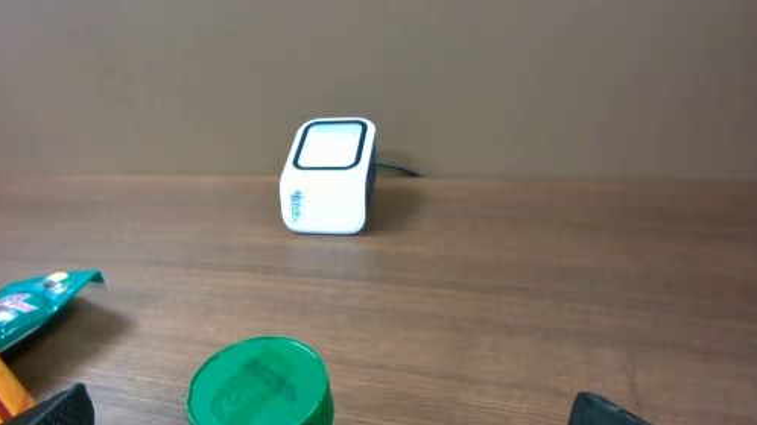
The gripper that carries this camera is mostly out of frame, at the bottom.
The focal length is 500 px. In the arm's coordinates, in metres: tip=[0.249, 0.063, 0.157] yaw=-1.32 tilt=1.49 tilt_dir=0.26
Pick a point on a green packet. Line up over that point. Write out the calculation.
Green packet: at (8, 314)
Going straight down, the gripper lands: below the picture
Offset right in the picture ≈ -0.258 m
Offset up in the picture ≈ 0.224 m
Picture right, in the arm's axes = (cos(yaw), sin(yaw)) = (cos(-1.32), sin(-1.32)) = (0.248, -0.969)
Picture up, in the arm's axes = (-sin(yaw), cos(yaw)) = (0.969, 0.248)
Move = offset right × picture right + offset up × picture up = -0.258 × (0.248, -0.969) + 0.224 × (0.969, 0.248) = (0.153, 0.306) m
Target = tip + move = (0.249, 0.063) + (0.153, 0.306) = (0.402, 0.369) m
Length of the move = √(0.153² + 0.306²) = 0.342 m
Lined up to begin with (within 0.02 m)? 0.342 ≥ 0.02, so no
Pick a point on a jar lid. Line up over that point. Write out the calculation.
Jar lid: at (259, 402)
Going straight down, the gripper lands: below the picture
Offset right in the picture ≈ -0.040 m
Offset up in the picture ≈ 0.086 m
Picture right, in the arm's axes = (cos(yaw), sin(yaw)) = (cos(-1.32), sin(-1.32)) = (0.248, -0.969)
Picture up, in the arm's axes = (-sin(yaw), cos(yaw)) = (0.969, 0.248)
Move = offset right × picture right + offset up × picture up = -0.040 × (0.248, -0.969) + 0.086 × (0.969, 0.248) = (0.073, 0.060) m
Target = tip + move = (0.249, 0.063) + (0.073, 0.060) = (0.322, 0.123) m
Length of the move = √(0.073² + 0.060²) = 0.094 m
Lined up to begin with (within 0.02 m)? 0.094 ≥ 0.02, so no
